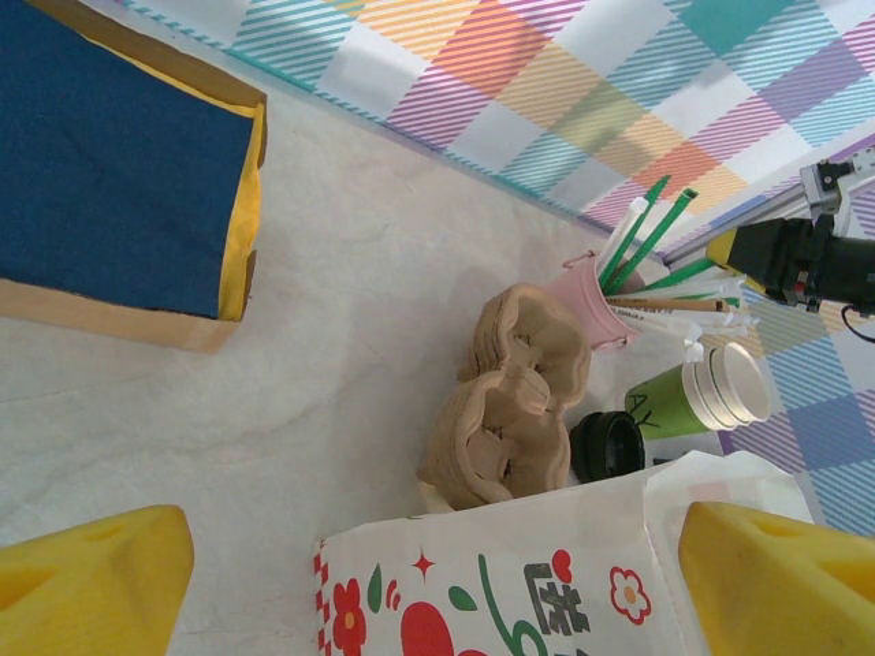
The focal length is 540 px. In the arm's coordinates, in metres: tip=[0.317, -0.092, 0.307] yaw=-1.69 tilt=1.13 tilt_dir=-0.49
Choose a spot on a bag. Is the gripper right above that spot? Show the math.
Bag: pixel (566, 573)
Going straight down, the gripper lands at: (110, 615)
Offset right in the image ≈ 0.110 m
Offset up in the image ≈ 0.007 m
Image right, in the arm's axes = (cos(yaw), sin(yaw)) = (cos(-1.69), sin(-1.69)) = (-0.119, -0.993)
Image up, in the arm's axes = (-sin(yaw), cos(yaw)) = (0.993, -0.119)
Move = offset right × image right + offset up × image up = 0.110 × (-0.119, -0.993) + 0.007 × (0.993, -0.119) = (-0.006, -0.110) m
Target = tip + move = (0.317, -0.092) + (-0.006, -0.110) = (0.311, -0.202) m
Distance to move = √((-0.006)² + (-0.110)²) = 0.110 m
Lined up (within 0.02 m)? 0.110 ≥ 0.02, so no
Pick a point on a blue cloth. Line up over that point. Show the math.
Blue cloth: pixel (119, 164)
Going straight down, the gripper lands at: (110, 615)
Offset right in the image ≈ -0.075 m
Offset up in the image ≈ 0.260 m
Image right, in the arm's axes = (cos(yaw), sin(yaw)) = (cos(-1.69), sin(-1.69)) = (-0.119, -0.993)
Image up, in the arm's axes = (-sin(yaw), cos(yaw)) = (0.993, -0.119)
Move = offset right × image right + offset up × image up = -0.075 × (-0.119, -0.993) + 0.260 × (0.993, -0.119) = (0.267, 0.044) m
Target = tip + move = (0.317, -0.092) + (0.267, 0.044) = (0.584, -0.048) m
Distance to move = √(0.267² + 0.044²) = 0.271 m
Lined up already (within 0.02 m)? 0.271 ≥ 0.02, so no
